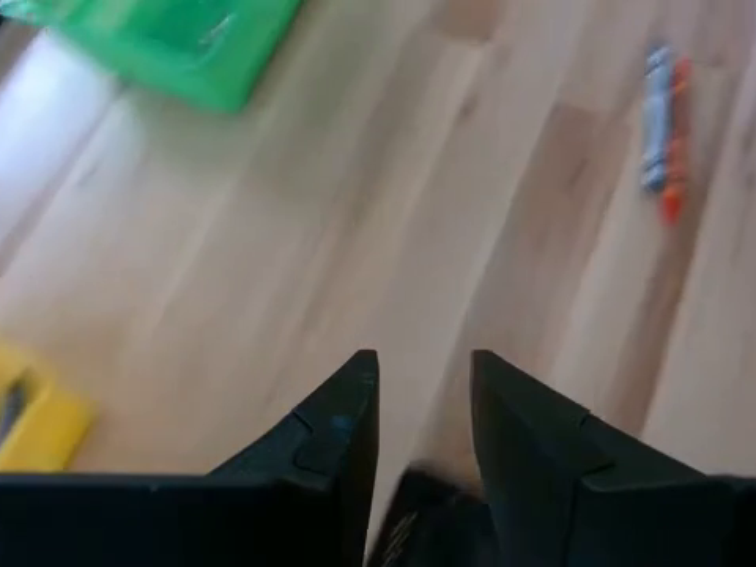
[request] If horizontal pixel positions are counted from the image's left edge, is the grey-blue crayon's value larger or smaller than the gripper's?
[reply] larger
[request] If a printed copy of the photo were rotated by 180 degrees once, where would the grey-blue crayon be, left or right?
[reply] left
